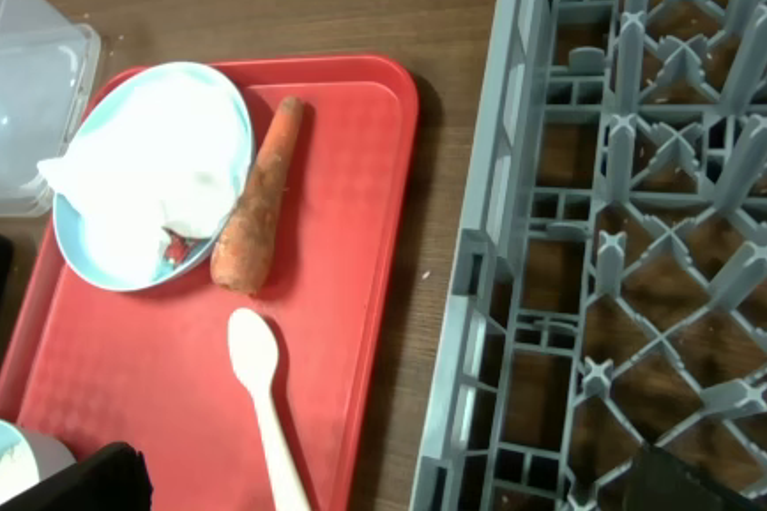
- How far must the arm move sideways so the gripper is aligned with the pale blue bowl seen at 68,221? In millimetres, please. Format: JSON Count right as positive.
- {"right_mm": -252}
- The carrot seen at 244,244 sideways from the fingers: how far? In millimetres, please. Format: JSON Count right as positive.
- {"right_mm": -90}
